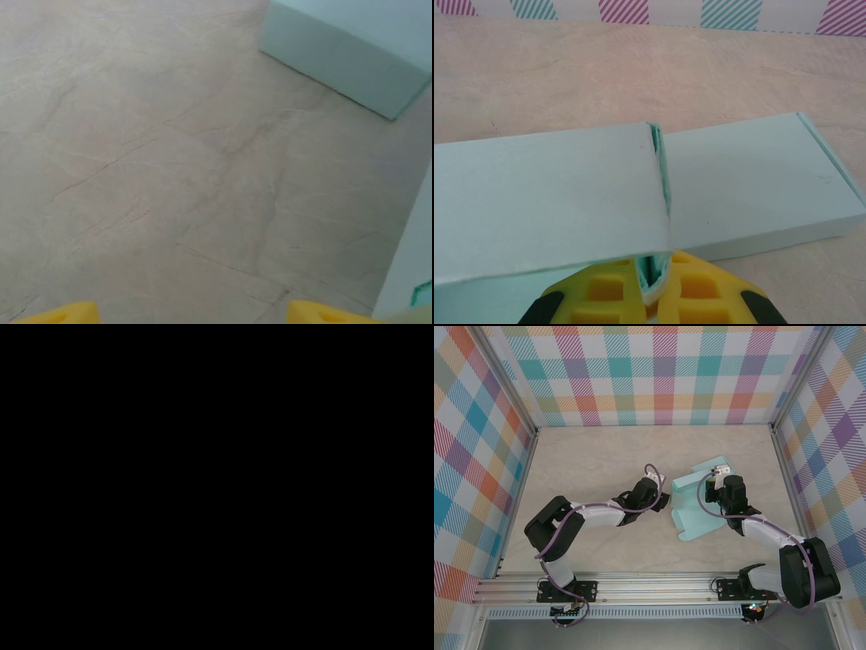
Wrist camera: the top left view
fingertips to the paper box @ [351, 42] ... right: 92 millimetres, then up: 64 millimetres, then forward: 143 millimetres
